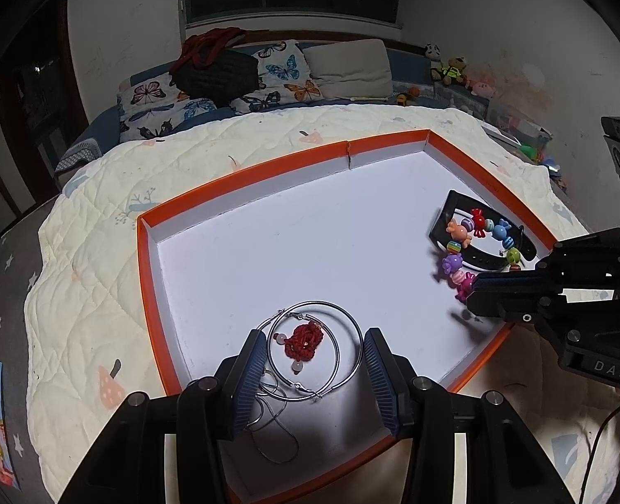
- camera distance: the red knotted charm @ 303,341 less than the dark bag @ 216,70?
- yep
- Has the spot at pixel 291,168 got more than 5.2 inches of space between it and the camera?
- yep
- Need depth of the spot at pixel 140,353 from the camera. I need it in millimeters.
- 120 millimeters
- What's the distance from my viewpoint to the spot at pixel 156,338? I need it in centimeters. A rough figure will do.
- 11 centimeters
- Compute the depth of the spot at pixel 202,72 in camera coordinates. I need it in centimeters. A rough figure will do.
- 104 centimeters
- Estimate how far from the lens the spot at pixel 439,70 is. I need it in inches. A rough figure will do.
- 58 inches
